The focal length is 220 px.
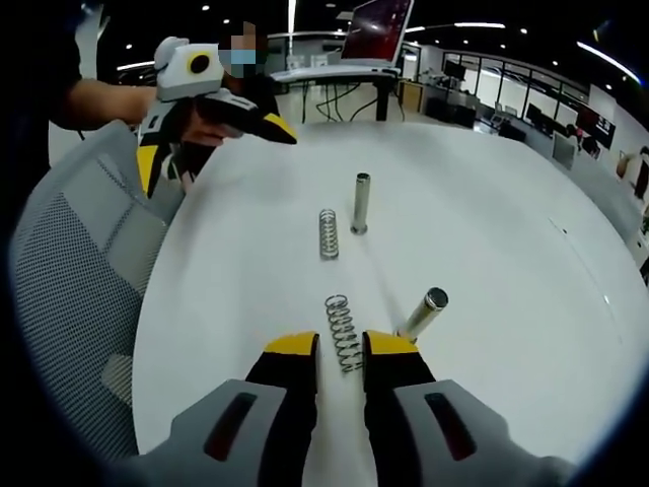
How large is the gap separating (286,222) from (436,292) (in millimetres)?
165

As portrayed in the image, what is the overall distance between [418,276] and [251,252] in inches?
5.84

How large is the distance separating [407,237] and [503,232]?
139 millimetres

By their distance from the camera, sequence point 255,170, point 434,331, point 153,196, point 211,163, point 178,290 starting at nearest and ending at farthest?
point 434,331 → point 178,290 → point 153,196 → point 255,170 → point 211,163

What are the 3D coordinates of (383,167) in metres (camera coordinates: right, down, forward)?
(0.076, -0.107, 0.307)

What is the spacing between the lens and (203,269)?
0.173 m

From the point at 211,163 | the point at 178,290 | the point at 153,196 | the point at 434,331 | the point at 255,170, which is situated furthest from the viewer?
the point at 211,163

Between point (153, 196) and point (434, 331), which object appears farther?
point (153, 196)

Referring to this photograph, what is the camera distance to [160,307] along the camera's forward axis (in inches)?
5.49

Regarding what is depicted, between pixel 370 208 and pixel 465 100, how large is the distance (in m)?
5.697

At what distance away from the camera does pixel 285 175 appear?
29.4cm

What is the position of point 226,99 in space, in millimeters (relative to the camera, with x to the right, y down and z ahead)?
(-123, -160, 188)

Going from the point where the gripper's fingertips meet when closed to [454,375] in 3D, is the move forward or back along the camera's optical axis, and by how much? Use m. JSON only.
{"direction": "back", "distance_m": 0.019}

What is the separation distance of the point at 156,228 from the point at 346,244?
0.777 ft

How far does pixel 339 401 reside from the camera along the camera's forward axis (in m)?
0.102

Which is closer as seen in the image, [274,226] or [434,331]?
[434,331]

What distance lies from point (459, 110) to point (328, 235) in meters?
5.480

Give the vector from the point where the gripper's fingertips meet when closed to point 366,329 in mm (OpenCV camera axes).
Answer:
(19, 0, 12)

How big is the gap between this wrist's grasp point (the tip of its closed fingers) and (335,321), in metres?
0.017

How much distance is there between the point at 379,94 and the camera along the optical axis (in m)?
0.553

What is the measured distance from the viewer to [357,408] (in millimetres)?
98

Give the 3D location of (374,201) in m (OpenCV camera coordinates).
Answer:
(0.048, -0.043, 0.243)

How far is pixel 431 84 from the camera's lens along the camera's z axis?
3775mm

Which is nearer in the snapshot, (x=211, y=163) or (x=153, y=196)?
(x=153, y=196)

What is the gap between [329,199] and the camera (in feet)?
0.809

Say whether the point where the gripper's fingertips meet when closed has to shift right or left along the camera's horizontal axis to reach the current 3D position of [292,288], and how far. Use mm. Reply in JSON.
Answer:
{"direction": "left", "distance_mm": 36}

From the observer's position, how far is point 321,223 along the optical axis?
206 mm
